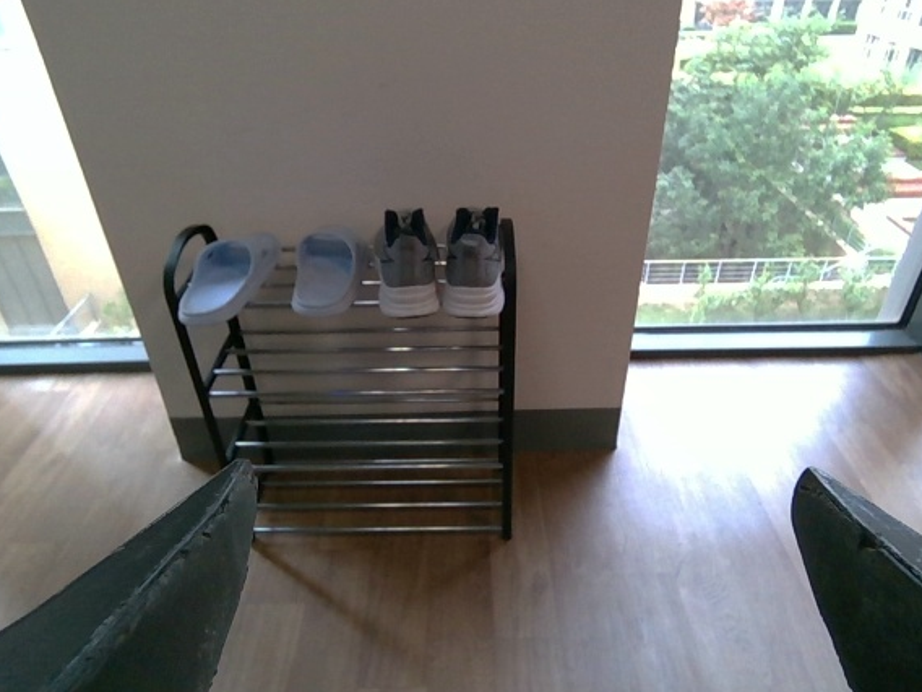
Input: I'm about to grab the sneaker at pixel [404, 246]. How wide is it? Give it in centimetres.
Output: Roughly 7.4 centimetres.
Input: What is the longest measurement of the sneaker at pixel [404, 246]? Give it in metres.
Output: 0.145 metres.
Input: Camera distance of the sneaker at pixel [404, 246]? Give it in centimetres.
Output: Roughly 82.6 centimetres.
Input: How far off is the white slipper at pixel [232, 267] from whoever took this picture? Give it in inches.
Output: 32.6 inches.
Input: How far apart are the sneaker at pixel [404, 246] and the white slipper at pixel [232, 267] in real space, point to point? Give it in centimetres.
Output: Approximately 22.3 centimetres.
